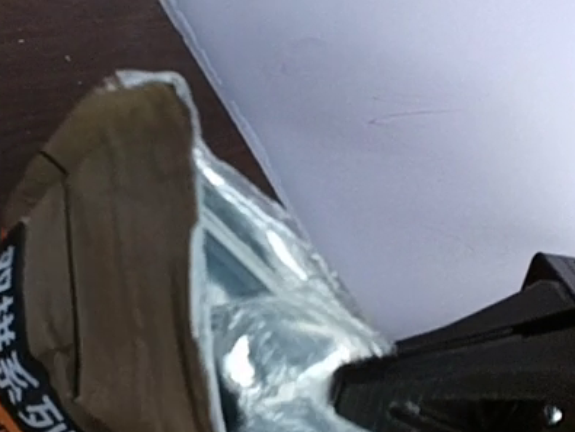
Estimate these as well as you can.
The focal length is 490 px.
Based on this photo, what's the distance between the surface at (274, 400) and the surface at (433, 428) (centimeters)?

5.2

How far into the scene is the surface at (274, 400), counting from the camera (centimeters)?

12.5

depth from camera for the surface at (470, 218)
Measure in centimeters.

62.6

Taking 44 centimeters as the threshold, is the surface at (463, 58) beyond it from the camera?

Yes.

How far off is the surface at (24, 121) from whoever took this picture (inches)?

16.5

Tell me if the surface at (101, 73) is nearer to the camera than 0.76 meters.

Yes.

